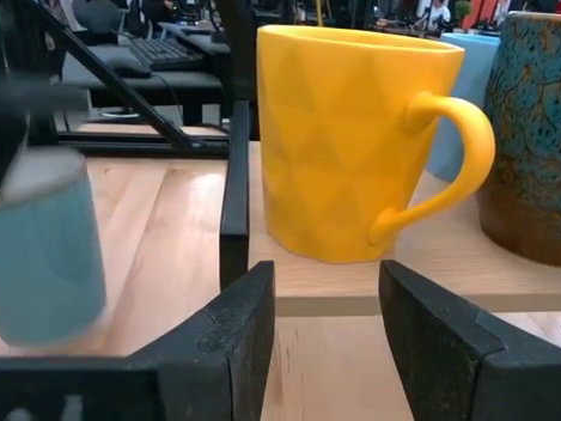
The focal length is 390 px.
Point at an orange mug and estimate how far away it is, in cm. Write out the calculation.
Pixel: (335, 146)
Edge pixels: (261, 145), (494, 140)
Apparent size = sqrt((494 - 261)**2 + (145 - 140)**2) = 233 px
Real size ~ 9.4 cm
Depth = focal length * real size / apparent size = 390 * 9.4 / 233 = 15.7 cm
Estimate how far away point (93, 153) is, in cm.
63.1
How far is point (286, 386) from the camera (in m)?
0.294
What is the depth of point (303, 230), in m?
0.179
